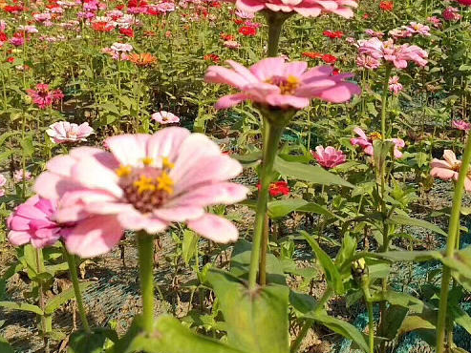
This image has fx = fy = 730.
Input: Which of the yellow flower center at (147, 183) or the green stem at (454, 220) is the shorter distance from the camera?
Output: The yellow flower center
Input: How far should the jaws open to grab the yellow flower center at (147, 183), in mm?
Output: About 19 mm
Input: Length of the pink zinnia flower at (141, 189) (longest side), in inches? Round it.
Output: About 3 in
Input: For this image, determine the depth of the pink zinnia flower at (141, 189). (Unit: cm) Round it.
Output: About 26 cm
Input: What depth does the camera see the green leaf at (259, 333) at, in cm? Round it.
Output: About 28 cm
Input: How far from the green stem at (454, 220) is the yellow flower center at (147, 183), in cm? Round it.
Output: About 13 cm
